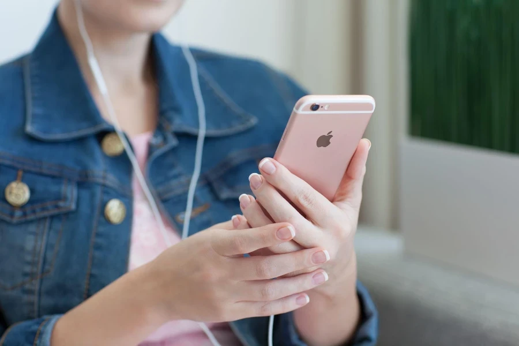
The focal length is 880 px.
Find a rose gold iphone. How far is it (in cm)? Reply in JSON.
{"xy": [323, 138], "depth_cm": 72.1}
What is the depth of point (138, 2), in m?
0.89
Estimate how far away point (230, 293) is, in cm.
75.8
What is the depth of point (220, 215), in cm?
96.7
